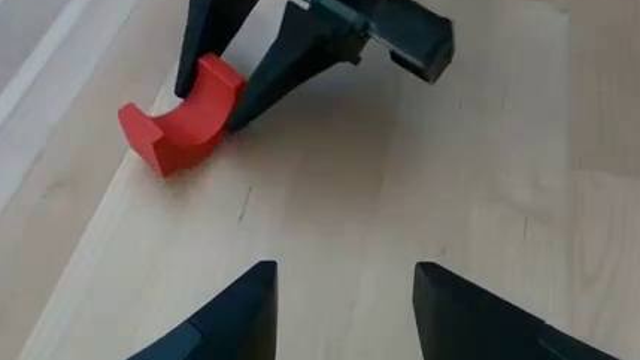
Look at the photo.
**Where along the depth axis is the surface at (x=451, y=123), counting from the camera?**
28.0cm from the camera.

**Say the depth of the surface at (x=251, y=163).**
About 26.0cm from the camera.

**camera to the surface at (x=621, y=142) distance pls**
The surface at (x=621, y=142) sits about 27.7cm away.

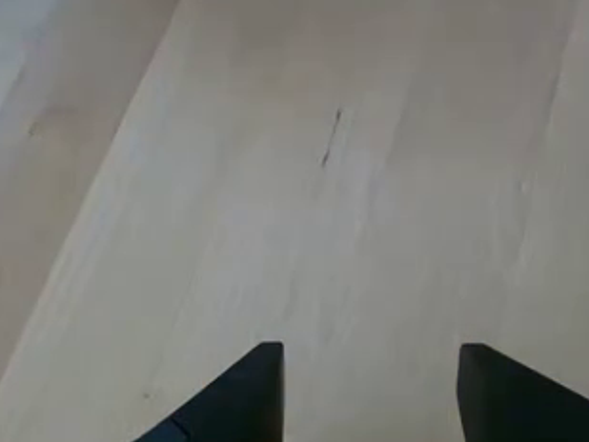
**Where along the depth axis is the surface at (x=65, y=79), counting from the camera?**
23.1cm from the camera.

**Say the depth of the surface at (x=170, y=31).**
About 23.4cm from the camera.

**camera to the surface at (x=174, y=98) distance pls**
The surface at (x=174, y=98) sits about 22.2cm away.

